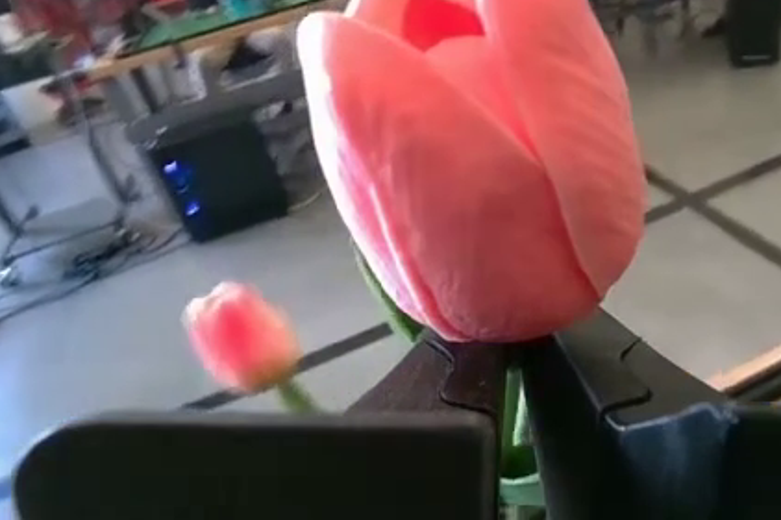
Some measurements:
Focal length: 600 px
Prompt: Width across the pink tulip at [239, 328], please. Use millimetres. A rough figure will do. Just the number.
Response: 36

